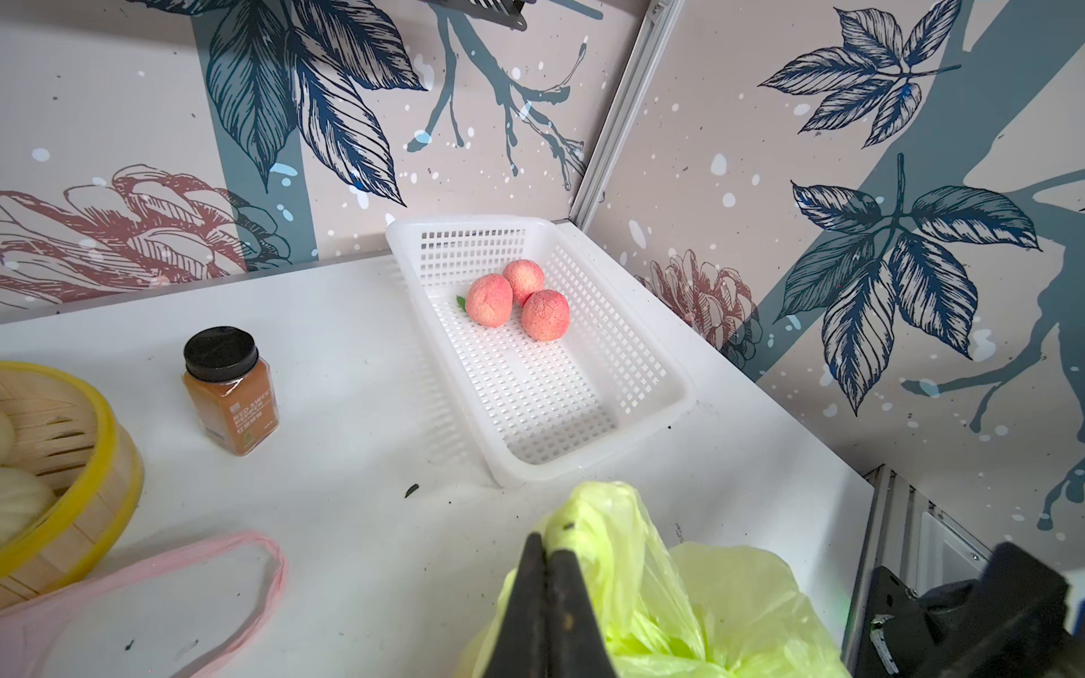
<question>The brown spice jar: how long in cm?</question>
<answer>Roughly 10.5 cm at its longest.</answer>
